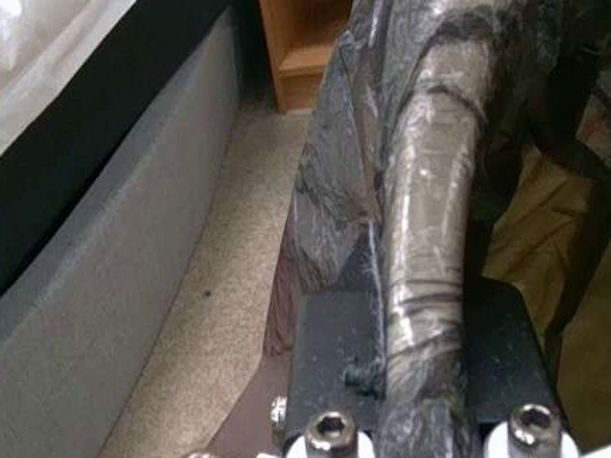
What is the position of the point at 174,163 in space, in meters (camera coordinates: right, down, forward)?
(-0.164, -0.063, 0.882)

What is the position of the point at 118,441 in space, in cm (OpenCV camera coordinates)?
(-20.5, 17.5, 77.0)

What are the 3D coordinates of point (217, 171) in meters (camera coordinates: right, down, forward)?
(-0.131, -0.065, 1.048)

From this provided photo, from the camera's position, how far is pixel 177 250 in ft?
2.94

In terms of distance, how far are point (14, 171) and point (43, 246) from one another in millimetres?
71

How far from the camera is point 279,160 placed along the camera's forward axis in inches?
43.88

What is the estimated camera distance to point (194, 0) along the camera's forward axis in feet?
3.19

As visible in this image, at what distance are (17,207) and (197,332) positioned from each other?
10.70 inches

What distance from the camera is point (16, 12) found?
1.989 feet

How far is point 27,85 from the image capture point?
2.035 feet

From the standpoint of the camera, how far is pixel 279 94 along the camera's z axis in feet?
4.03

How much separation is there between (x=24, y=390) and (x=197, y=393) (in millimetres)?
205

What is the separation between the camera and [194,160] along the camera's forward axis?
94.6 cm

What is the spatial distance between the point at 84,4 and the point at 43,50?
6.8 cm

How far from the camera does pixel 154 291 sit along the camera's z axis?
0.84m

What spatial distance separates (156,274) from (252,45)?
19.78 inches

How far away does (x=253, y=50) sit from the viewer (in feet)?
4.08
